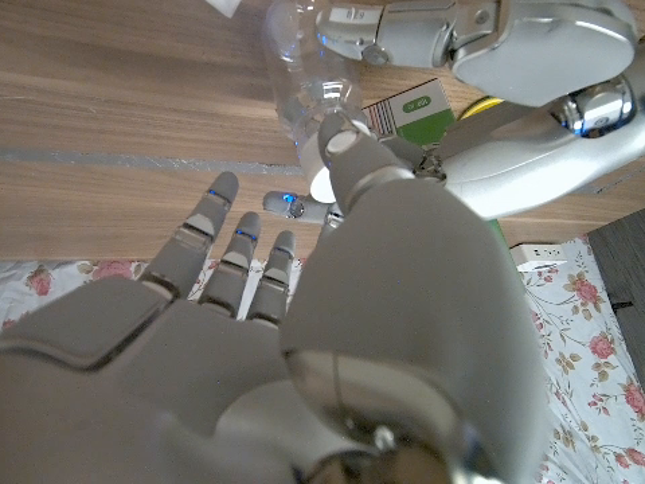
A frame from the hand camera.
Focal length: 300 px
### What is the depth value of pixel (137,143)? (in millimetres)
Looks like 285 millimetres.

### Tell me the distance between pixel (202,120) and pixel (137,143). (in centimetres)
7.2 centimetres

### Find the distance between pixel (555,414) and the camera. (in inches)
Around 26.3 inches.

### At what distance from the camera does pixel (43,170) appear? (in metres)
Roughly 0.287 metres.

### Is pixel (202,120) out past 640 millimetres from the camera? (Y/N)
N

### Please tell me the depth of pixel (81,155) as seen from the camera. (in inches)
Maybe 11.1 inches.

